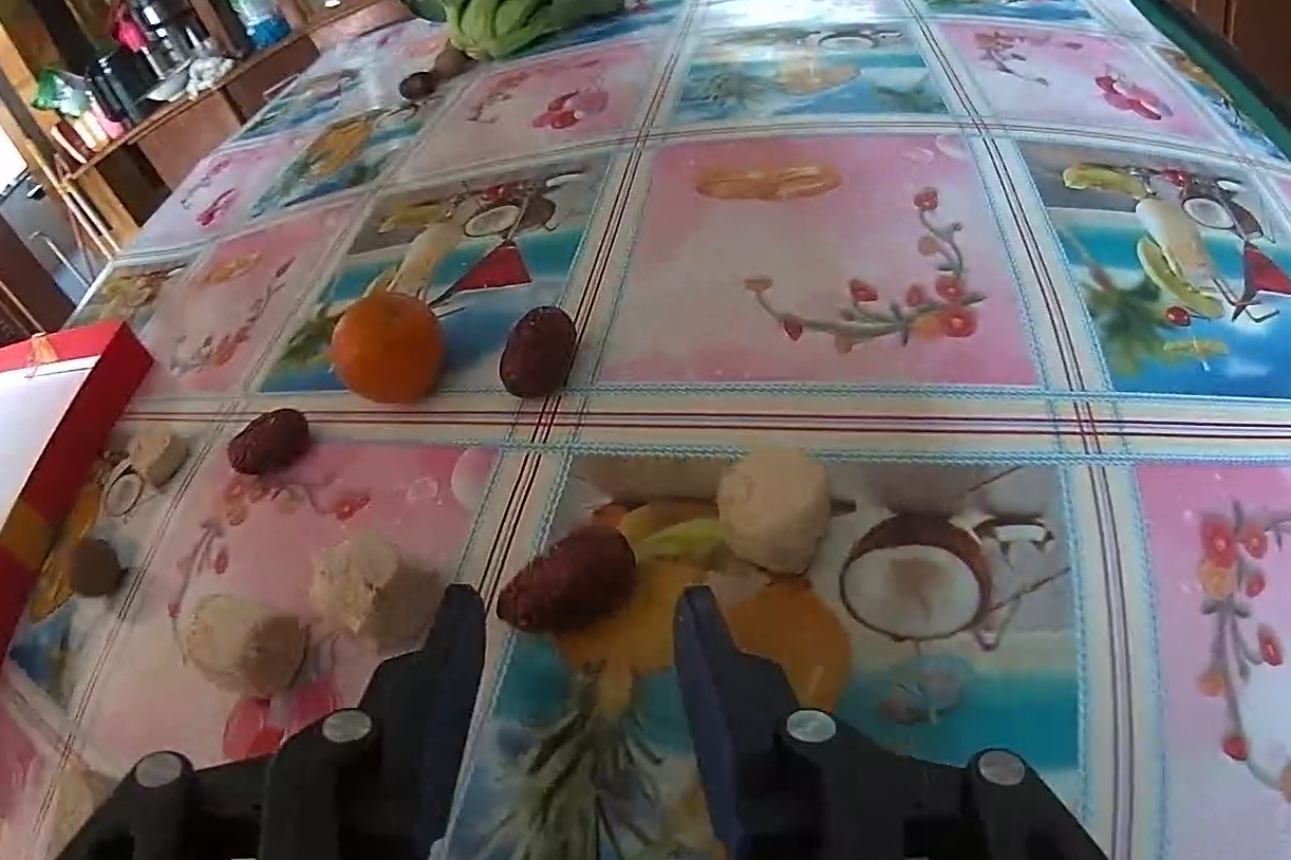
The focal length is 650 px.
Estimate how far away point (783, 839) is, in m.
0.064
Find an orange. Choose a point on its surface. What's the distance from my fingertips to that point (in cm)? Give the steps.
Where the fingertips would meet: pixel (584, 613), depth ≈ 12.9 cm
Orange: pixel (389, 341), depth ≈ 18.6 cm
Ahead = object depth − fingertip depth = 18.6 − 12.9 = 5.7 cm
Right of the fingertips ≈ -5.7 cm
Down from the fingertips ≈ -6.4 cm
Straight-line distance = √(ahead² + right² + down²) = √(5.7² + (-5.7)² + (-6.4)²) = 10.3 cm
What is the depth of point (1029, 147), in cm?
19.0
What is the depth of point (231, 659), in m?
0.135
